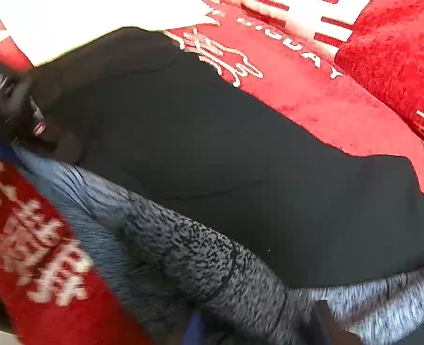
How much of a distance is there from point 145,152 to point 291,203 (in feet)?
0.323

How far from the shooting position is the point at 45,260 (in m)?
0.163

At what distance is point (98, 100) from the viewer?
212 mm

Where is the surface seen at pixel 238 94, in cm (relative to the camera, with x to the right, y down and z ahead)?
(2.0, -6.4, 23.1)

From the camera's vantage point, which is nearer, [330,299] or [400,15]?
[330,299]

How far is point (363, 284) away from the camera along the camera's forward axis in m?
0.139

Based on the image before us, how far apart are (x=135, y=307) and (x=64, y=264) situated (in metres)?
0.060

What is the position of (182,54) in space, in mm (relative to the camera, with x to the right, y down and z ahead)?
(-29, -110, 254)

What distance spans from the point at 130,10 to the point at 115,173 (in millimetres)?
312

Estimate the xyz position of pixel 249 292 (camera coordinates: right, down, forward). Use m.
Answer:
(0.016, 0.052, 0.117)

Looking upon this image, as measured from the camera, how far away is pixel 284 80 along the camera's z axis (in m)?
0.371

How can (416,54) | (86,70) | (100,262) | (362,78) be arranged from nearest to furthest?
(100,262) < (86,70) < (416,54) < (362,78)

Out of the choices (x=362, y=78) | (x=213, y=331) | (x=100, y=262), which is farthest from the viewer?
(x=362, y=78)

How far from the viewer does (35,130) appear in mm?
144

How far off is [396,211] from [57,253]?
230 mm

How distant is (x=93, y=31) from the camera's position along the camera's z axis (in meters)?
0.311

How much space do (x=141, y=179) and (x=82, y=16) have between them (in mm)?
308

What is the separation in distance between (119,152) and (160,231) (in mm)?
92

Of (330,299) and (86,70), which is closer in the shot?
(330,299)

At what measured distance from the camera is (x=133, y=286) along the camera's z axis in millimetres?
139

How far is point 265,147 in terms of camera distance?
0.642ft

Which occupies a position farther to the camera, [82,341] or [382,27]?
[382,27]

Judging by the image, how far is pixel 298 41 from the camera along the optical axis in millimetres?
482
